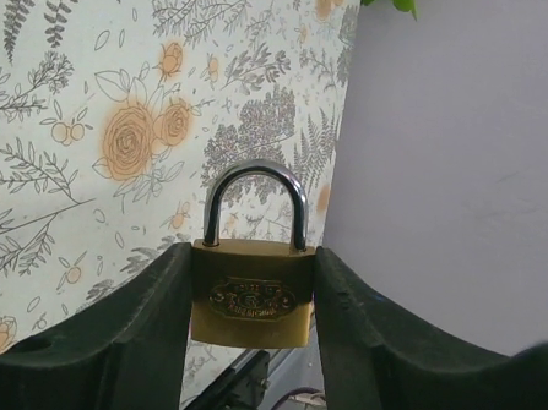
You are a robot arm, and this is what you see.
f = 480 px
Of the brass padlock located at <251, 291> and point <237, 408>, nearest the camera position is the brass padlock located at <251, 291>.
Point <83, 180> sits 24.0 cm from the camera.
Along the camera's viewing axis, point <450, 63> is 55.3 cm out.
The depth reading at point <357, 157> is 62.6 cm.
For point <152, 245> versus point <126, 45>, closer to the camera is point <126, 45>.
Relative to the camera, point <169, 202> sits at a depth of 31.1 cm.
